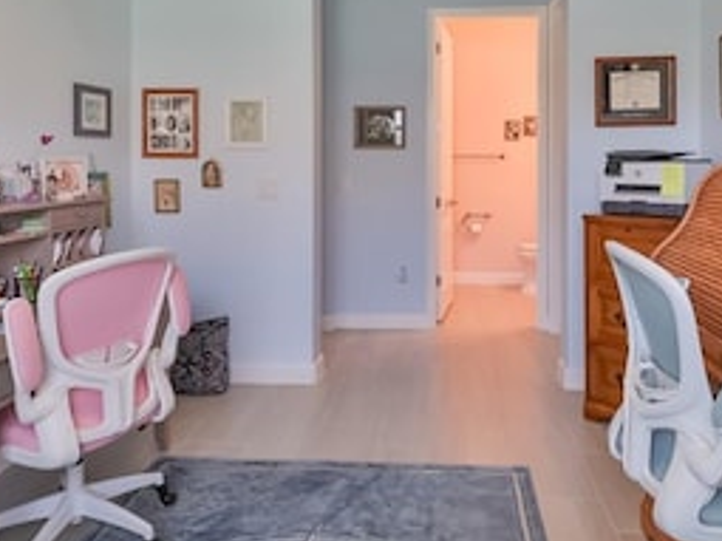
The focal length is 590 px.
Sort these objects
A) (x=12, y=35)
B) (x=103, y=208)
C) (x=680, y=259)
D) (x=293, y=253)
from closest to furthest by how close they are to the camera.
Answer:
(x=680, y=259) → (x=12, y=35) → (x=103, y=208) → (x=293, y=253)

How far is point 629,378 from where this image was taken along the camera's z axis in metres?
1.43

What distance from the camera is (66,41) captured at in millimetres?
2704

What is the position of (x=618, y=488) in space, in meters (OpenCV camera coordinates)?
(0.99, 0.79, 2.31)

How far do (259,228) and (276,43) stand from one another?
1.02m

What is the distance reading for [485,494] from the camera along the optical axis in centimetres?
231

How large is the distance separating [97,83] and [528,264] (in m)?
4.10

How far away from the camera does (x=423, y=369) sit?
362cm

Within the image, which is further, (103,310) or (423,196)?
(423,196)

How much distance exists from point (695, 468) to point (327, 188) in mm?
3486

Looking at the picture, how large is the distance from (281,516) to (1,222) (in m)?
1.49

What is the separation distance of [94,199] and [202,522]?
55.7 inches

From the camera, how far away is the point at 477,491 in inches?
91.6

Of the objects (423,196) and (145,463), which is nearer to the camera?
(145,463)

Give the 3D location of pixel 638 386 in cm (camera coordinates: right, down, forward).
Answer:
(67, 26, 139)

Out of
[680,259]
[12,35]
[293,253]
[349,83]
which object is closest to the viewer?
[680,259]

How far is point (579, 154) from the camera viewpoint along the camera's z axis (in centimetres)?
298

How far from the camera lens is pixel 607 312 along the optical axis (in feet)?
8.79

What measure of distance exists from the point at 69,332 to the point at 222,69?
1899mm

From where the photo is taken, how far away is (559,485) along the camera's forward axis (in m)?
2.35

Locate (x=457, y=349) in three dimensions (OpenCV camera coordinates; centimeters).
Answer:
(67, 47, 397)

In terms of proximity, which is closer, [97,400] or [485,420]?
[97,400]

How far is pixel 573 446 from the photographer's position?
2635 millimetres
